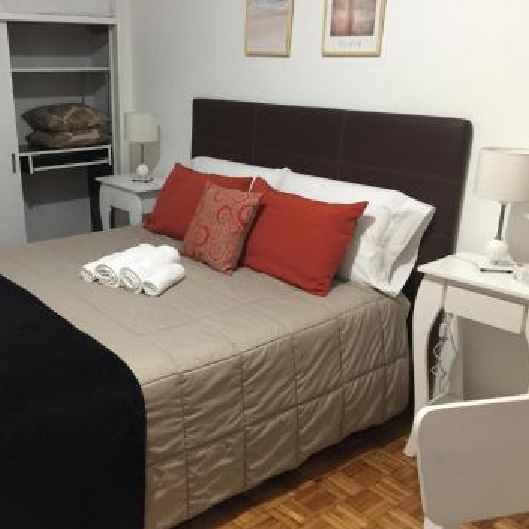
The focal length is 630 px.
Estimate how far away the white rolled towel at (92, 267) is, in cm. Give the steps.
Edge pixels: (115, 252), (89, 282)
True size ≈ 16.2 cm
Size in pixels = sqrt((115 - 89)^2 + (282 - 252)^2) = 40 px
Depth = focal length * true size / size in pixels = 630 * 16.2 / 40 = 255.2 cm
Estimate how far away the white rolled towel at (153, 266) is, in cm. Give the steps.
Edge pixels: (122, 286), (177, 249)
True size ≈ 26.3 cm
Size in pixels = sqrt((177 - 122)^2 + (286 - 249)^2) = 66 px
Depth = focal length * true size / size in pixels = 630 * 26.3 / 66 = 251.0 cm
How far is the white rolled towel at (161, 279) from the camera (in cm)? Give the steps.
Edge pixels: (143, 292), (183, 265)
True size ≈ 18.9 cm
Size in pixels = sqrt((183 - 143)^2 + (292 - 265)^2) = 48 px
Depth = focal length * true size / size in pixels = 630 * 18.9 / 48 = 248.1 cm
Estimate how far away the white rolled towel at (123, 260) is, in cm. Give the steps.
Edge pixels: (93, 281), (156, 246)
True size ≈ 28.8 cm
Size in pixels = sqrt((156 - 93)^2 + (281 - 246)^2) = 72 px
Depth = focal length * true size / size in pixels = 630 * 28.8 / 72 = 252.0 cm
